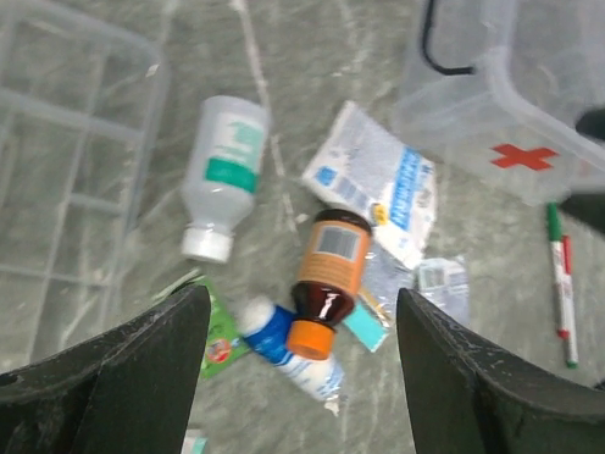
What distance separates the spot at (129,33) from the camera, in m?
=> 0.311 meters
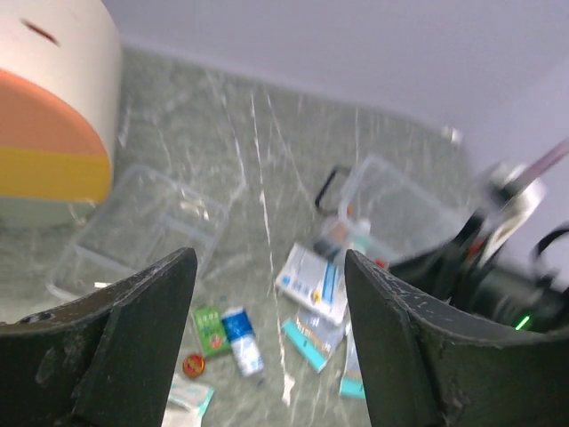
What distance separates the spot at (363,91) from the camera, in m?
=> 0.824 meters
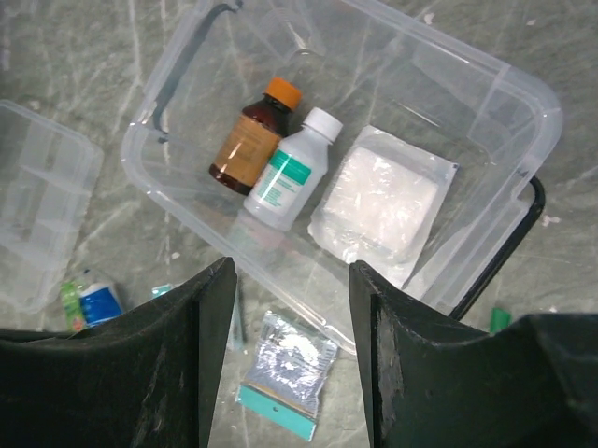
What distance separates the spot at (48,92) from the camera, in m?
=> 0.422 meters
